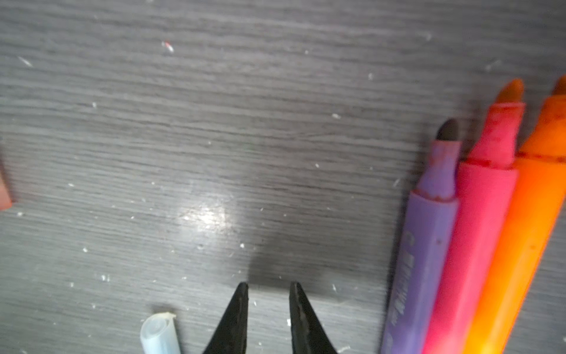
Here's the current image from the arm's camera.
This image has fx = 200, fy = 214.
Query: closer one? pixel (378, 281) / pixel (378, 31)
Result: Pixel (378, 31)
Query: Is pixel (85, 310) farther from the camera than pixel (171, 53)?
Result: Yes
Query: is the camera less than 10 cm away from pixel (441, 50)
Result: Yes
Query: For this image, determine the depth of pixel (327, 213).
Result: 8.7 cm
Query: how far is pixel (171, 53) from pixel (85, 310) in real life
Result: 14.4 cm
Query: What is the distance between the camera and pixel (260, 160)?
Result: 8.4 cm
Query: Estimate, in the real 3D scene, the distance from pixel (327, 213) to pixel (260, 160).
Result: 3.7 cm
